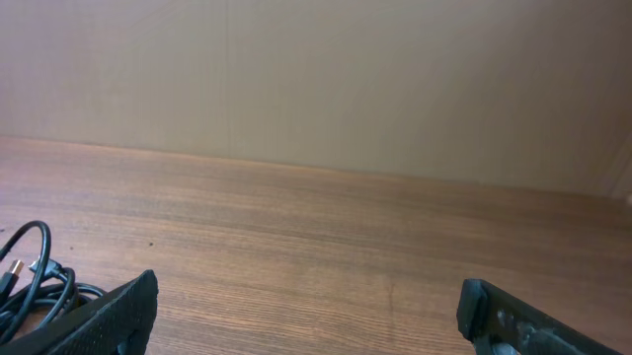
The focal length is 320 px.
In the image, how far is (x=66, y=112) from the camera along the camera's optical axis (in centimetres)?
65.4

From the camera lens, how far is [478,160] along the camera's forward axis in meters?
0.605

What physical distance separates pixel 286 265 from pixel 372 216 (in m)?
0.172

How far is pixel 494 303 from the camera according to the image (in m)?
0.082

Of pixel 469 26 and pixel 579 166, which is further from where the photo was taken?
pixel 579 166

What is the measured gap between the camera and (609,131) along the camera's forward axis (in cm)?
55.6

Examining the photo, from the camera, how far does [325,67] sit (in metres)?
0.563

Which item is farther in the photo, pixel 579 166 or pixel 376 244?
pixel 579 166

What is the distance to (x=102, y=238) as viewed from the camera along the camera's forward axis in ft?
1.309

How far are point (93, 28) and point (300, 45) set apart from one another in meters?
0.380

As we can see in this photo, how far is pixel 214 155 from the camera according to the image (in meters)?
0.661

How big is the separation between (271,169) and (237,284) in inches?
11.99

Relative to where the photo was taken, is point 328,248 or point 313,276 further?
point 328,248

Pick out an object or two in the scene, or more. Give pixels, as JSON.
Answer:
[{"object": "cables", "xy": [36, 281]}]

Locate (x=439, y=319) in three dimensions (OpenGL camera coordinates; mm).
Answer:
(128, -145, -321)

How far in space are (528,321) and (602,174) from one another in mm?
717

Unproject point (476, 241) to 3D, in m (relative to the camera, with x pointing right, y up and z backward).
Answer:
(0.231, -0.091, -0.450)

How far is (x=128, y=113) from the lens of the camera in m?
0.641
